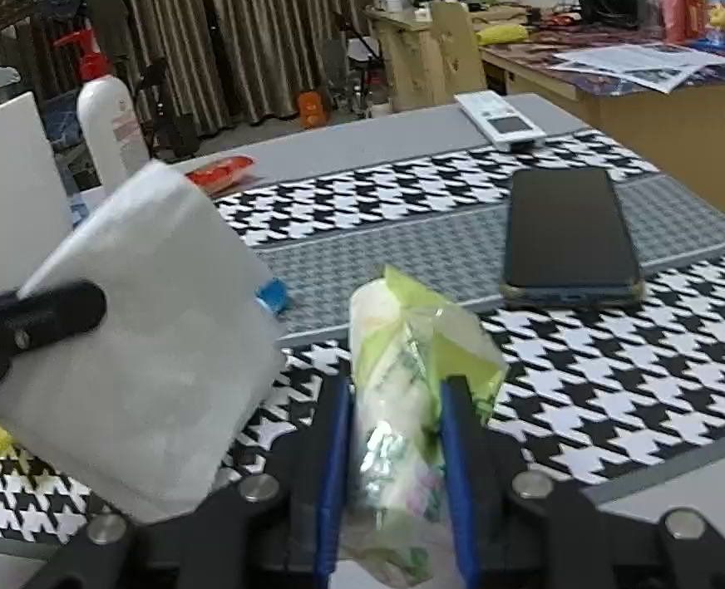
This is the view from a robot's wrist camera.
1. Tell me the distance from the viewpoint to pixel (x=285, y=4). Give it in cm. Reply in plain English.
Pixel (x=285, y=4) sits about 321 cm away.
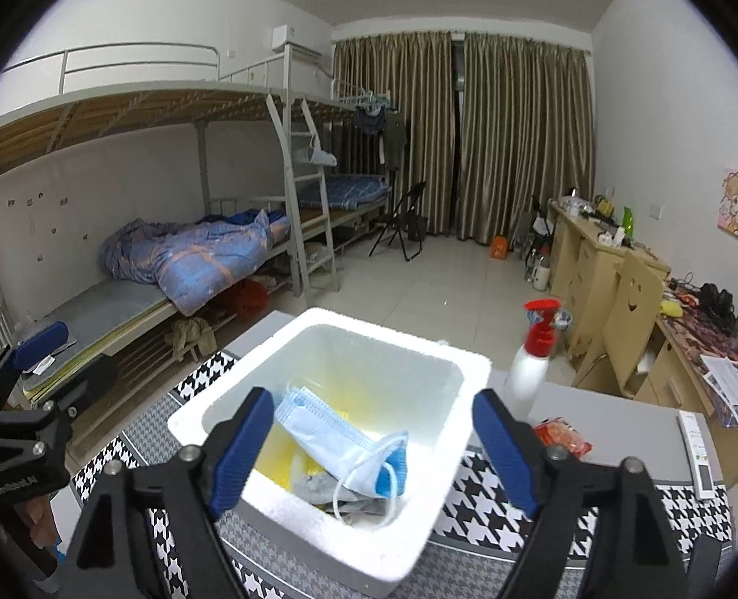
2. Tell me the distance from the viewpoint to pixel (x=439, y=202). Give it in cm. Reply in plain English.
Pixel (x=439, y=202) sits about 341 cm away.
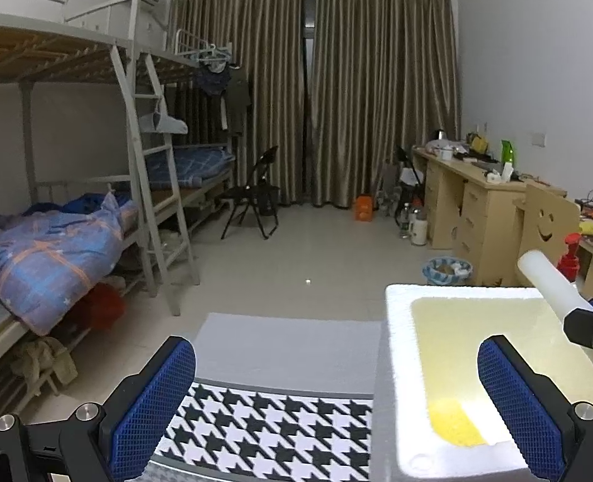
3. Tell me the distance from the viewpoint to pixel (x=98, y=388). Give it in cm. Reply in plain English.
Pixel (x=98, y=388) sits about 120 cm away.
